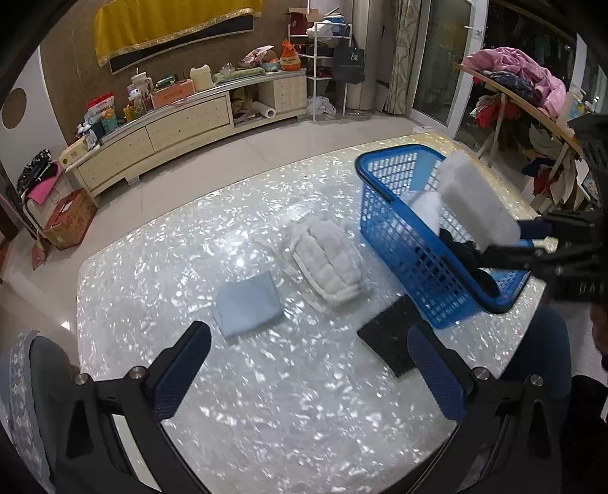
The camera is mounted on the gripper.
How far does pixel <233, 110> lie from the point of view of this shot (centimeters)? Pixel <233, 110> lies at roughly 137.8 cm from the camera.
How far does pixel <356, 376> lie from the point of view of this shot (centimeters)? Pixel <356, 376> lies at roughly 25.5 cm from the camera.
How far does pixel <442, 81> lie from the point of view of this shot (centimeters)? Pixel <442, 81> lies at roughly 135.8 cm from the camera.
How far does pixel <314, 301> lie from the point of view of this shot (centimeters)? Pixel <314, 301> lies at roughly 31.3 cm from the camera.
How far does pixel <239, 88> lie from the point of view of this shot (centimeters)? Pixel <239, 88> lies at roughly 133.5 cm from the camera.
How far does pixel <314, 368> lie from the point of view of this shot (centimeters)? Pixel <314, 368> lies at roughly 26.1 cm from the camera.
